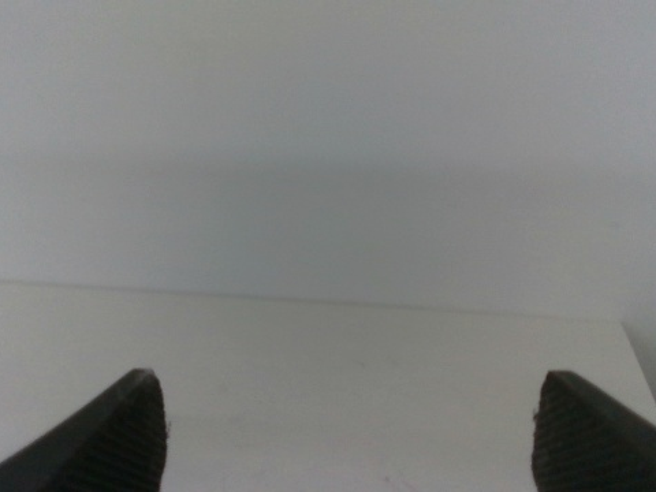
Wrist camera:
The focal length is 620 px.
**If I'm looking through this camera, how far away is the point at [74, 144]? Answer in m. Round it.**
~0.63 meters

**Please determine how far apart the point at [599, 23] and the point at [142, 463] are. Answer in m. Round it.**
~0.55 meters

**From where this photo was taken, how far away is the point at [142, 463]? Answer in m. Round it.**
~0.10 meters

**For this image, determine the depth of the point at [198, 455]. Answer in m. Round it.**
~0.50 meters

**What distance separates the point at [599, 23] from the camera? Answer in m. Round it.**
~0.54 meters

**Camera-to-point at [190, 23] range? Answer in m. Round it.**
~0.57 meters

**Need depth of the point at [347, 424] from the camera. Answer in m. Round it.**
~0.53 meters

**From where this photo was taken, how far away is the point at [346, 305]? Answer in m. Round it.**
~0.68 meters

